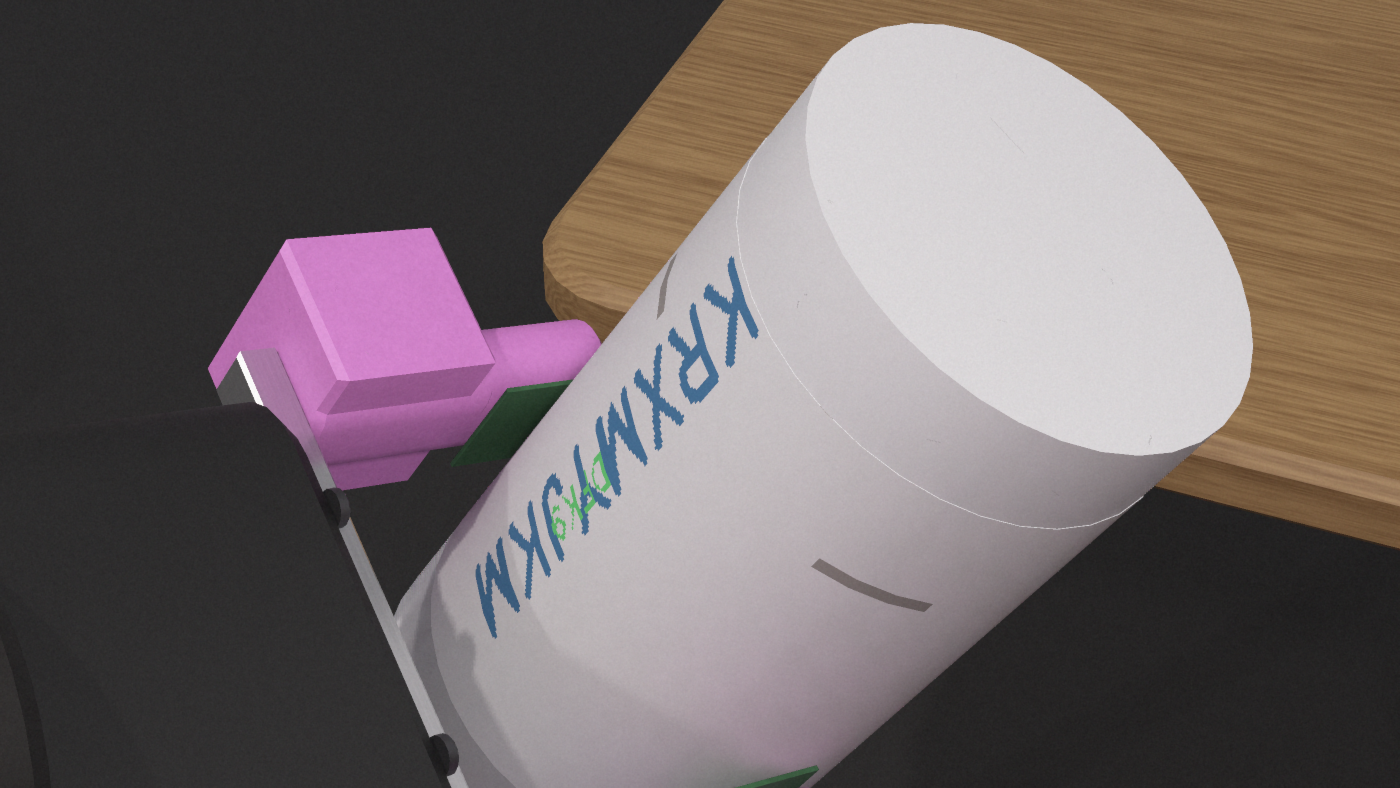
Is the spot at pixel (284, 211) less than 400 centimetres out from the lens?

Yes

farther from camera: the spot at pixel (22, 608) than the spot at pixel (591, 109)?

No

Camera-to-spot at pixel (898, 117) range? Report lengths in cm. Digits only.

27.6

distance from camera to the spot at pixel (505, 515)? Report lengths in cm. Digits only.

31.6

